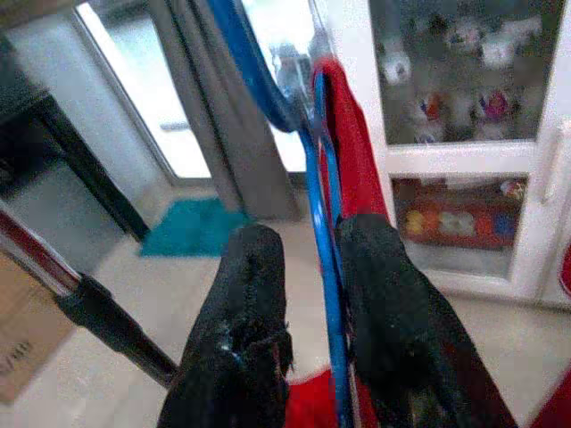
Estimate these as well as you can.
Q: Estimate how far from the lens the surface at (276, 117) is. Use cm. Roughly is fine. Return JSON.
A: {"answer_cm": 9}
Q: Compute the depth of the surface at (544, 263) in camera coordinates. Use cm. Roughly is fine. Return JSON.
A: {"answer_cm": 74}
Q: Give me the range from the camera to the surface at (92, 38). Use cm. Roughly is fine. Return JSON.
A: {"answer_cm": 125}
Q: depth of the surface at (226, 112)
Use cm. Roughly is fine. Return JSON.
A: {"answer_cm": 101}
